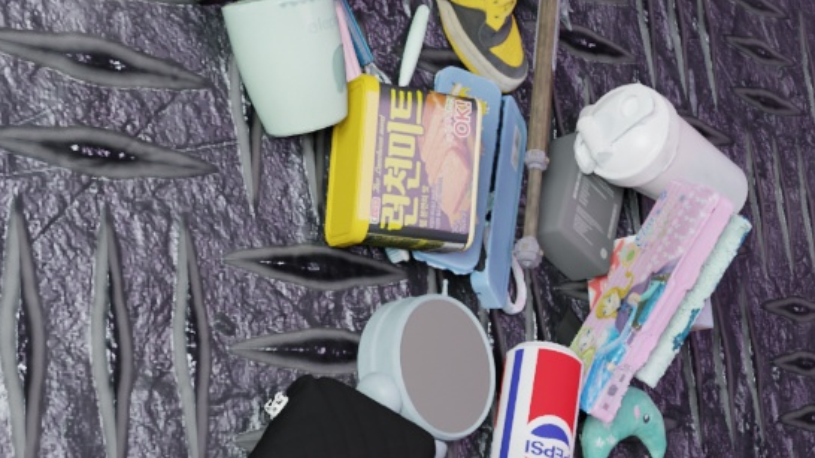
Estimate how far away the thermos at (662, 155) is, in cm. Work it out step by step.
Opposite edges: (576, 123), (747, 180)
Physical span across the view: about 17.5 cm
Span in pixels = sqrt((747 - 576)^2 + (180 - 123)^2) = 180 px
Focal length: about 1370 px
Distance from the camera = focal length * physical span / span in pixels = 1370 * 17.5 / 180 = 133.2 cm
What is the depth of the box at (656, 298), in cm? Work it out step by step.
Opposite edges: (704, 184), (581, 408)
Physical span across the view: about 23.3 cm
Span in pixels = sqrt((704 - 581)^2 + (408 - 184)^2) = 256 px
Distance from the camera = focal length * physical span / span in pixels = 1370 * 23.3 / 256 = 124.7 cm
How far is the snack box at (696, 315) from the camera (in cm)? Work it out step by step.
Opposite edges: (585, 282), (714, 315)
Physical span across the view: about 13.0 cm
Span in pixels = sqrt((714 - 585)^2 + (315 - 282)^2) = 133 px
Distance from the camera = focal length * physical span / span in pixels = 1370 * 13.0 / 133 = 133.9 cm
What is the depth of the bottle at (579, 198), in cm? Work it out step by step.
Opposite edges: (574, 133), (553, 267)
Physical span across the view: about 13.2 cm
Span in pixels = sqrt((574 - 553)^2 + (267 - 133)^2) = 136 px
Distance from the camera = focal length * physical span / span in pixels = 1370 * 13.2 / 136 = 133.0 cm
